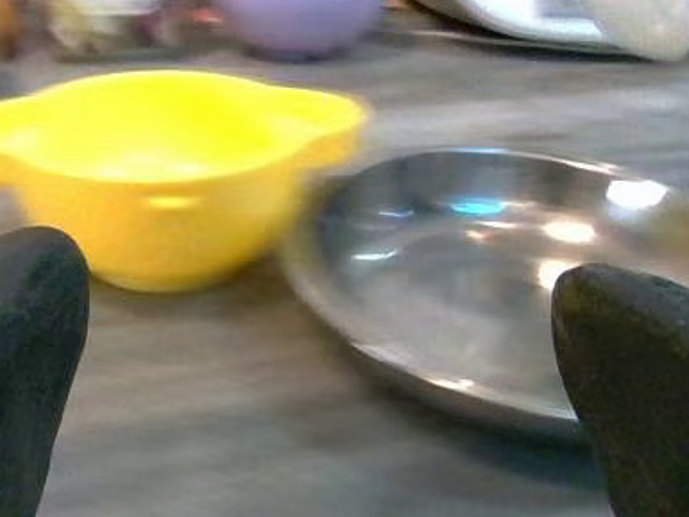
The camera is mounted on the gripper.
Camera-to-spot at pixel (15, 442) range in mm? About 71 mm
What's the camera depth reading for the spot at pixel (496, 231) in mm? About 290 mm
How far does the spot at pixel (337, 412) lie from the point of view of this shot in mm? About 216 mm
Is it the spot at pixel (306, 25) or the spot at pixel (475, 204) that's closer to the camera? The spot at pixel (475, 204)
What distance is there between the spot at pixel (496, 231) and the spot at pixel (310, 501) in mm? About 142 mm
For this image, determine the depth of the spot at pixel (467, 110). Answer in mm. About 443 mm
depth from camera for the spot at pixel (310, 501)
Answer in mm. About 189 mm
